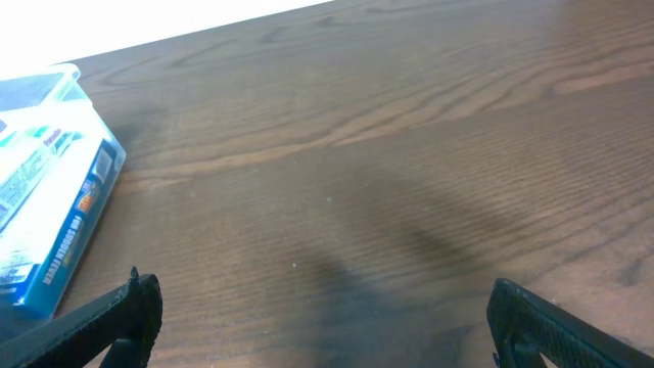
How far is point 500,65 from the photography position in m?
0.364

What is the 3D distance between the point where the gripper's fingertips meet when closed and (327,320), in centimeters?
13.0

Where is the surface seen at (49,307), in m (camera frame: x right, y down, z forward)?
(-0.199, 0.090, 0.238)

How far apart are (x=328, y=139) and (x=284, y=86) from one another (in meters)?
0.116

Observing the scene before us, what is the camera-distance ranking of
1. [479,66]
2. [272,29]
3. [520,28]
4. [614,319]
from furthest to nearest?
1. [272,29]
2. [520,28]
3. [479,66]
4. [614,319]

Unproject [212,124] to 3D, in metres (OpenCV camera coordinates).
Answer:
(-0.125, -0.065, 0.370)

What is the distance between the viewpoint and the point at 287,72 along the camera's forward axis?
1.375 ft

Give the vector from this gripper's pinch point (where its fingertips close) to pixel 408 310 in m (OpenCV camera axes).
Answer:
(0.054, 0.046, 0.116)

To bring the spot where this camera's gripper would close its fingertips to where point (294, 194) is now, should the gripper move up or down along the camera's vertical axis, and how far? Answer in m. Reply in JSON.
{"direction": "up", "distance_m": 0.024}

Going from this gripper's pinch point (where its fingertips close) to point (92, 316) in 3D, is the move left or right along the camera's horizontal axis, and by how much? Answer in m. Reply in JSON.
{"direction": "left", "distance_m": 0.051}

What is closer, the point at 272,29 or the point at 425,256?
the point at 425,256

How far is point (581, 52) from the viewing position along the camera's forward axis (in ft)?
1.175

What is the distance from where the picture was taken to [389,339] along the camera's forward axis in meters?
0.200

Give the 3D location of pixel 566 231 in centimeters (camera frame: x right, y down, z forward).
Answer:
(16.9, 3.4, 22.8)

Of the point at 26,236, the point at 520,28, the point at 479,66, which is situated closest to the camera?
the point at 26,236

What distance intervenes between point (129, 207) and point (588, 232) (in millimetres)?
371

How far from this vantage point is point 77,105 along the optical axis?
1.018 feet

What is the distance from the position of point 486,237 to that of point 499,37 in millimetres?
291

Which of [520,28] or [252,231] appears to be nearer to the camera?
[252,231]

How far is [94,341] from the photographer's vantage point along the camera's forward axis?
6.9 cm

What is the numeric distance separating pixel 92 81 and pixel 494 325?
58.1 centimetres

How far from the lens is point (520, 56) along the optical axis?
1.214 feet

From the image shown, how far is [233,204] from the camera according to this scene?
0.289 meters

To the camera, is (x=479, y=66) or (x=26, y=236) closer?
(x=26, y=236)

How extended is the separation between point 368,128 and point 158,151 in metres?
0.222

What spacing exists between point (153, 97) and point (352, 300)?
0.368 meters

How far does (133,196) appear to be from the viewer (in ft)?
1.026
